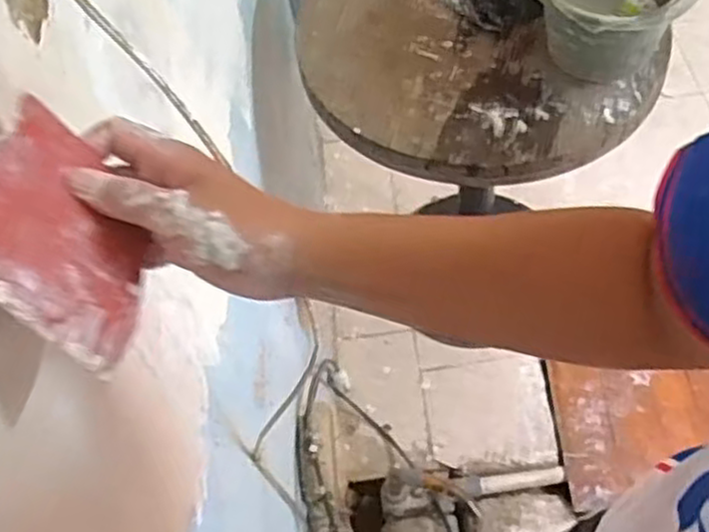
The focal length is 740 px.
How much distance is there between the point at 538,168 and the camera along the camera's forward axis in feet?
3.310

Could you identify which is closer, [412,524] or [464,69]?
[464,69]

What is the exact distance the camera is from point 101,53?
0.598 m

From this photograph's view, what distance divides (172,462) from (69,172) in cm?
30.9

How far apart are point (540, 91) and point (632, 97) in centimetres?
13.7

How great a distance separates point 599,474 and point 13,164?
139.0 centimetres

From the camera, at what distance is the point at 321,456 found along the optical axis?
1128mm

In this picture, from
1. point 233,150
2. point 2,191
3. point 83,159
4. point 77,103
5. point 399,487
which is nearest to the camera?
point 2,191

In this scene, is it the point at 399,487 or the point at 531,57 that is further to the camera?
the point at 399,487

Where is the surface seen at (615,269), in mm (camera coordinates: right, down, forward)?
(156, 2, 428)

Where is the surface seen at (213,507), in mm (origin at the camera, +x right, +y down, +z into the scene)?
(-126, 222, 726)

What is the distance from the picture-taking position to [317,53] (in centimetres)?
113.5

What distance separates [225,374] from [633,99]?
0.691 m

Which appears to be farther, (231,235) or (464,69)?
(464,69)

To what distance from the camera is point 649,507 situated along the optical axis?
0.411m

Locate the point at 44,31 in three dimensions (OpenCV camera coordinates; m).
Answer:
(-0.192, -0.148, 0.485)

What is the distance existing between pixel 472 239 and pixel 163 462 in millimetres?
327

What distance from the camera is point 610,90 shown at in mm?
1046

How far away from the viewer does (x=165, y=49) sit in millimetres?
756

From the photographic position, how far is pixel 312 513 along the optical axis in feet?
3.612

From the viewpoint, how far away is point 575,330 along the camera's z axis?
1.451 feet

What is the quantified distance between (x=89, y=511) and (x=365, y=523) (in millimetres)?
1137

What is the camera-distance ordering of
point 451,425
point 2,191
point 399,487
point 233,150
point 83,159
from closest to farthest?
point 2,191 → point 83,159 → point 233,150 → point 399,487 → point 451,425
